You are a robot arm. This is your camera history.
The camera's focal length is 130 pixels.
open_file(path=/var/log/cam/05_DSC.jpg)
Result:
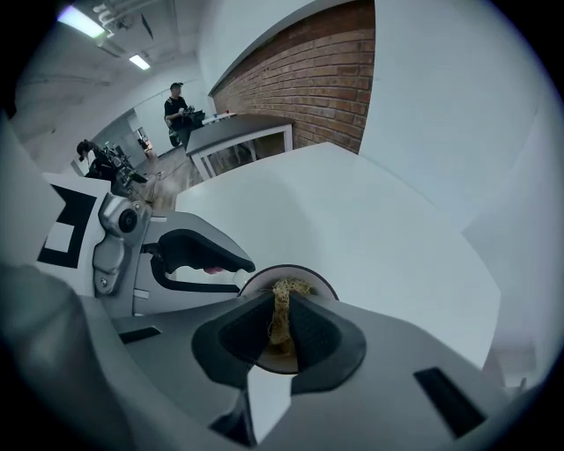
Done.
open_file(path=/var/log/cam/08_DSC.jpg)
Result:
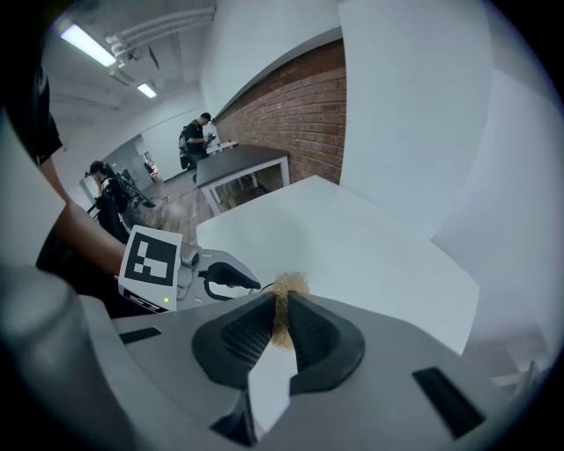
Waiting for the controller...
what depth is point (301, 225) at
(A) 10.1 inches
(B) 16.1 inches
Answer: B
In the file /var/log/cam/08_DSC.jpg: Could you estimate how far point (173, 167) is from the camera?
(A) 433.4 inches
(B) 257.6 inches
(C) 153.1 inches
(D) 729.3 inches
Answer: C
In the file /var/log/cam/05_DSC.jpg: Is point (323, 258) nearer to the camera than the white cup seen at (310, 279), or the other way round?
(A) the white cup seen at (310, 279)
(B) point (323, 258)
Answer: A
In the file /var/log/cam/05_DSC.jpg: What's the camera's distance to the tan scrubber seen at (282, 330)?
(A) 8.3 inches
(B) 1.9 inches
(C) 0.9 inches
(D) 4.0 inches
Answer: D
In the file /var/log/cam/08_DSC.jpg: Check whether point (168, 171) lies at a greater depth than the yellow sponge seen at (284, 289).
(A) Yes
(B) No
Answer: A
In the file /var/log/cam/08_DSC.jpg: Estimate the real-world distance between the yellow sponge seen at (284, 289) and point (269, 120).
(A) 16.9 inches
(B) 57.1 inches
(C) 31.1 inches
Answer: B
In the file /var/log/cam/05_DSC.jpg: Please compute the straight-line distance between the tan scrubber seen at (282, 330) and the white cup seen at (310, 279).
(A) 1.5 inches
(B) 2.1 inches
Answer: B
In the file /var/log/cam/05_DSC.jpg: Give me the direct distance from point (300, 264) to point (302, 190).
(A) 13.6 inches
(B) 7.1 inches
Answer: B
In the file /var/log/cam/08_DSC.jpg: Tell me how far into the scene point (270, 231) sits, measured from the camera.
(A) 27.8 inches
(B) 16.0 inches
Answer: B
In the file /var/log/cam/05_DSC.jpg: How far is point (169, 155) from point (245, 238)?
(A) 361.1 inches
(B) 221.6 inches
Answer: B
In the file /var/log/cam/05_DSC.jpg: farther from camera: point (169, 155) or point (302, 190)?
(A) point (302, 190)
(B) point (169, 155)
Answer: B
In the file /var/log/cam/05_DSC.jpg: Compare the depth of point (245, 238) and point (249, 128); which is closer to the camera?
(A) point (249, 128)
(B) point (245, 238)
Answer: B
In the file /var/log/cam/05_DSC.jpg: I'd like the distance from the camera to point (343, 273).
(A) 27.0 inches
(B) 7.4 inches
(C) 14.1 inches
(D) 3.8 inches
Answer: B
